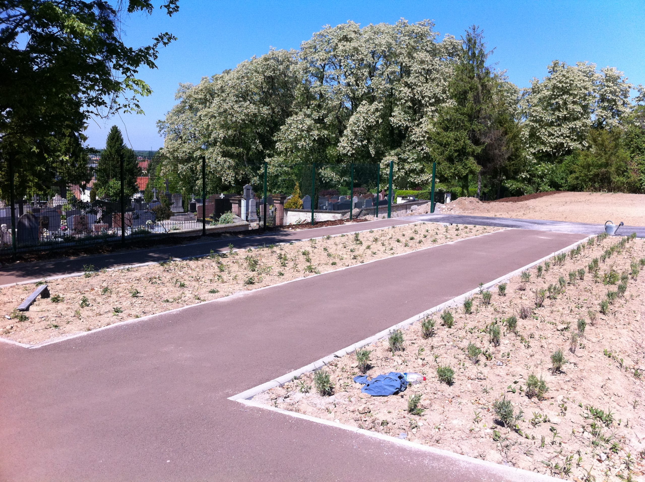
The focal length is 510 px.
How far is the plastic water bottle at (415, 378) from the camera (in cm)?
561.7
